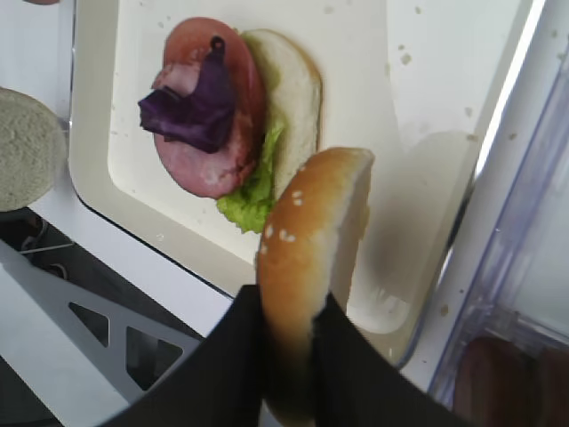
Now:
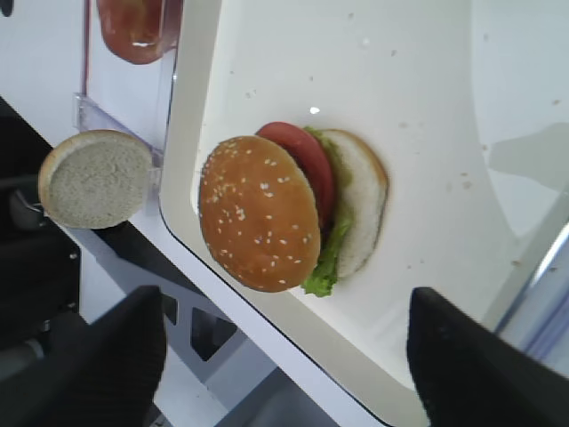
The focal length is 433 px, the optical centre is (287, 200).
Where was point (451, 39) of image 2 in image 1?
out of view
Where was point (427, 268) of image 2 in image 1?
[374, 172]
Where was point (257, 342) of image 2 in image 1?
[193, 327]
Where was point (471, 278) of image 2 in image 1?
[425, 170]
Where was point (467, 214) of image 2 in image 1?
[411, 93]
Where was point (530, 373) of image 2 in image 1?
on the gripper
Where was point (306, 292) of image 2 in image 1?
[243, 231]
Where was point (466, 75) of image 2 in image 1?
out of view
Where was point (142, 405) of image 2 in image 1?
on the gripper
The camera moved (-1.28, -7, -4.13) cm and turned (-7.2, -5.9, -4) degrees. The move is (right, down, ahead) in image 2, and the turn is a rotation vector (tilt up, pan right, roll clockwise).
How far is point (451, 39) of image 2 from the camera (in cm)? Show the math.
Same point in image 1: out of view, so can't triangulate
Depth: about 19.9 cm
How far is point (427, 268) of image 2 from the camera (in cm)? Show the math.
Same point in image 1: (374, 172)
Lens distortion: small
Corrected for the turn = (374, 172) rotated by (7.2, 5.9, 4) degrees = (427, 123)
Shift in y = 123 - 268 = -145 px
Pixels from centre = 123 - 200 = -77 px
Depth = (focal length * move down - pixels from centre * move ahead) / shift = (433 * (-7) - (-77) * (-4.13)) / (-145) = (-3031 - 318.01) / (-145) = -3349.01 / (-145) = 23.1 cm
